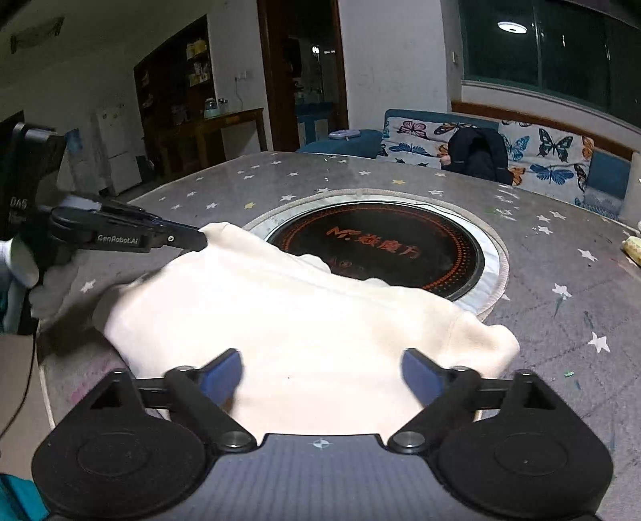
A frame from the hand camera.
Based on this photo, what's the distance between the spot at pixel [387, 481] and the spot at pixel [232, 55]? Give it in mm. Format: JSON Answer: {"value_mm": 3406}
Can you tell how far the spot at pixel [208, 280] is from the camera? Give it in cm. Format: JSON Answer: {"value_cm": 18.6}
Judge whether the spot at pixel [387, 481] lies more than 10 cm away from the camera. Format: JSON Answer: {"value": false}
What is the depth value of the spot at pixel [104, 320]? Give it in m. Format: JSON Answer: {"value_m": 0.196}
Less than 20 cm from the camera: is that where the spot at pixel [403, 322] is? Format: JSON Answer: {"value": true}
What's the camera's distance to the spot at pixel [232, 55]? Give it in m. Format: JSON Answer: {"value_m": 2.308}
